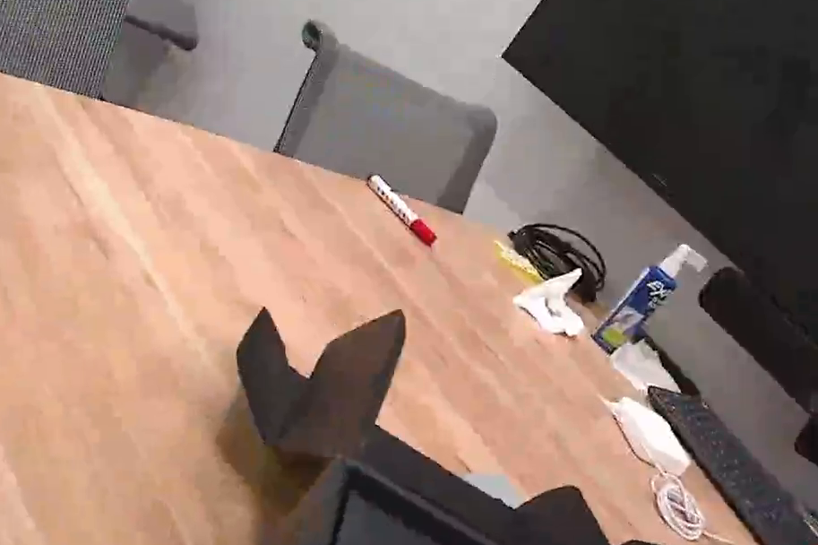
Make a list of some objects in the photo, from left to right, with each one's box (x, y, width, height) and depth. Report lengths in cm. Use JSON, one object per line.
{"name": "gray mesh chair", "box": [274, 21, 223, 191], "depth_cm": 113.9}
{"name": "coiled black cable", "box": [507, 223, 100, 80], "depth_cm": 148.3}
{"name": "crumpled white tissue", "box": [512, 269, 73, 67], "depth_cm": 119.9}
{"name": "blue spray bottle", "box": [593, 244, 113, 109], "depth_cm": 124.8}
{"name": "coiled white cable", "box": [652, 471, 54, 70], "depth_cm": 92.6}

